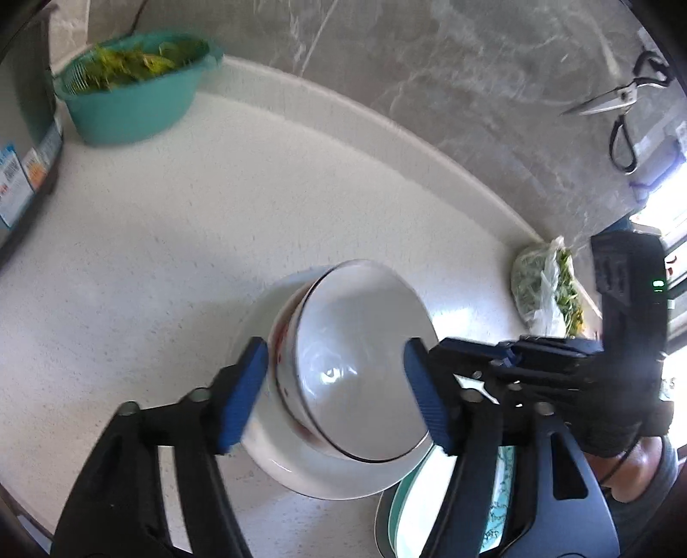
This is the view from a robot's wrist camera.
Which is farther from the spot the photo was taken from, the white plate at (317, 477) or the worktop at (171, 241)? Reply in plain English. I think the worktop.
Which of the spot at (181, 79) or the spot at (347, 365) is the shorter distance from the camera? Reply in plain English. The spot at (347, 365) sits closer.
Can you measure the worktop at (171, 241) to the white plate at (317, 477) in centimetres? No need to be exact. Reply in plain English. About 25 cm.
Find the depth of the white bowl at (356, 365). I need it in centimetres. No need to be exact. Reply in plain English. Depth: 13 cm.
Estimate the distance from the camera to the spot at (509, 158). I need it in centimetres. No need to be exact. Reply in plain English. The camera is 36 cm from the spot at (509, 158).
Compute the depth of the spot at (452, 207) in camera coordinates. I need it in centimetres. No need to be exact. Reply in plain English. I'd say 46 cm.
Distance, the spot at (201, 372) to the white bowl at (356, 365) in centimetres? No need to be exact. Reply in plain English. Roughly 16 cm in a straight line.
